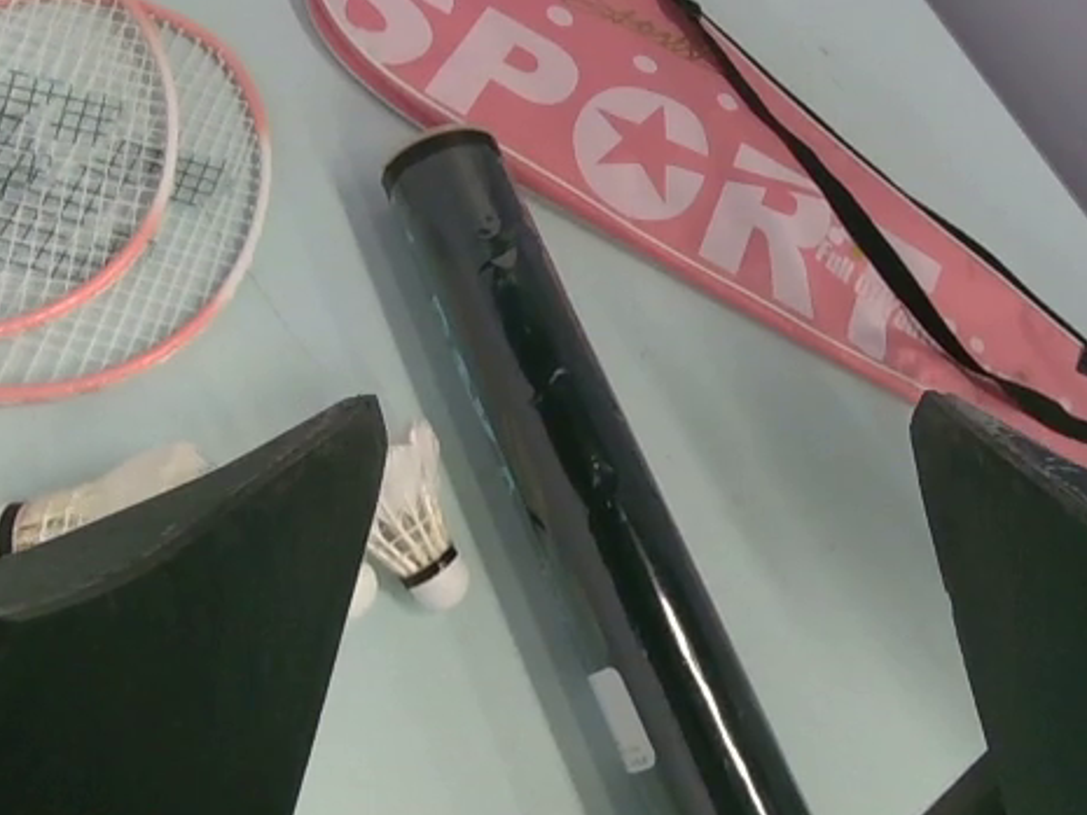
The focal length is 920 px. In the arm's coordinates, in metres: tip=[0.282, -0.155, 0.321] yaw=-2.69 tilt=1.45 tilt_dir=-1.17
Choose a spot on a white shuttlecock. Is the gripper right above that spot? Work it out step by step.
White shuttlecock: pixel (1, 531)
Going straight down, the gripper lands at: (367, 681)
Error right in the picture ≈ -0.148 m
Error up in the picture ≈ 0.042 m
Picture right, in the arm's axes = (cos(yaw), sin(yaw)) = (cos(-2.69), sin(-2.69)) = (-0.900, -0.436)
Picture up, in the arm's axes = (-sin(yaw), cos(yaw)) = (0.436, -0.900)
Move = error right × picture right + error up × picture up = -0.148 × (-0.900, -0.436) + 0.042 × (0.436, -0.900) = (0.152, 0.027) m
New position = tip + move = (0.282, -0.155) + (0.152, 0.027) = (0.434, -0.128) m
Distance to move = √(0.152² + 0.027²) = 0.154 m
Lined up (within 0.02 m)? 0.154 ≥ 0.02, so no
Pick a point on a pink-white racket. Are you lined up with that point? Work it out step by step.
Pink-white racket: pixel (36, 99)
Going straight down, the gripper lands at: (367, 681)
Error right in the picture ≈ -0.203 m
Error up in the picture ≈ 0.254 m
Picture right, in the arm's axes = (cos(yaw), sin(yaw)) = (cos(-2.69), sin(-2.69)) = (-0.900, -0.436)
Picture up, in the arm's axes = (-sin(yaw), cos(yaw)) = (0.436, -0.900)
Move = error right × picture right + error up × picture up = -0.203 × (-0.900, -0.436) + 0.254 × (0.436, -0.900) = (0.293, -0.140) m
New position = tip + move = (0.282, -0.155) + (0.293, -0.140) = (0.575, -0.295) m
Distance to move = √(0.293² + (-0.140)²) = 0.325 m
Lined up (within 0.02 m)? 0.325 ≥ 0.02, so no
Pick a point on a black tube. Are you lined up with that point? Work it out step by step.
Black tube: pixel (545, 407)
Going straight down, the gripper lands at: (367, 681)
Error right in the picture ≈ 0.057 m
Error up in the picture ≈ 0.118 m
Picture right, in the arm's axes = (cos(yaw), sin(yaw)) = (cos(-2.69), sin(-2.69)) = (-0.900, -0.436)
Picture up, in the arm's axes = (-sin(yaw), cos(yaw)) = (0.436, -0.900)
Move = error right × picture right + error up × picture up = 0.057 × (-0.900, -0.436) + 0.118 × (0.436, -0.900) = (0.000, -0.131) m
New position = tip + move = (0.282, -0.155) + (0.000, -0.131) = (0.282, -0.286) m
Distance to move = √(0.000² + (-0.131)²) = 0.131 m
Lined up (within 0.02 m)? 0.131 ≥ 0.02, so no
